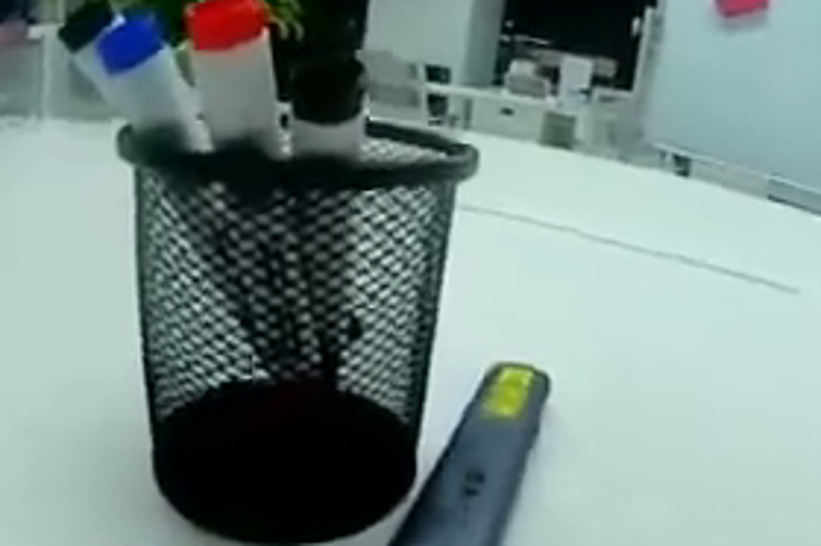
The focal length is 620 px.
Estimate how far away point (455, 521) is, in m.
0.144
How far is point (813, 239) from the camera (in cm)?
66.4
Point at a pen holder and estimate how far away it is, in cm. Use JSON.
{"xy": [291, 277], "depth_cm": 12.0}
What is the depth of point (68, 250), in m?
0.326
